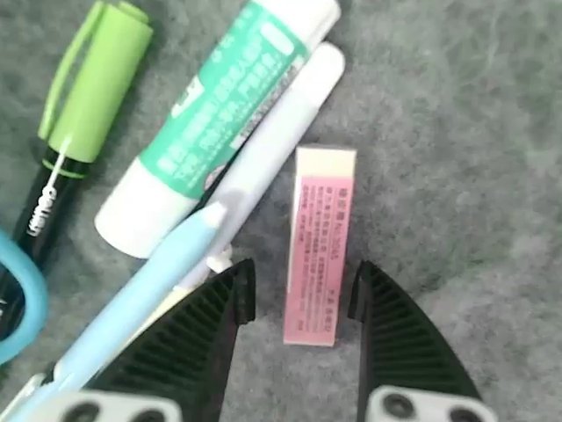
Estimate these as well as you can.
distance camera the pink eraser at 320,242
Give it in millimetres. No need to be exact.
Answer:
116mm
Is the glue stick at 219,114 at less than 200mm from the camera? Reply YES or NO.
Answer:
YES
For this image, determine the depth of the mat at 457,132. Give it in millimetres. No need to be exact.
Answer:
119mm
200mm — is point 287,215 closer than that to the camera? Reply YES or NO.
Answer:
YES
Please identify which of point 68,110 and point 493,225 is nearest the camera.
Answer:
point 68,110
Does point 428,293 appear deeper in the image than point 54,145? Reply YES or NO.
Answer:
YES
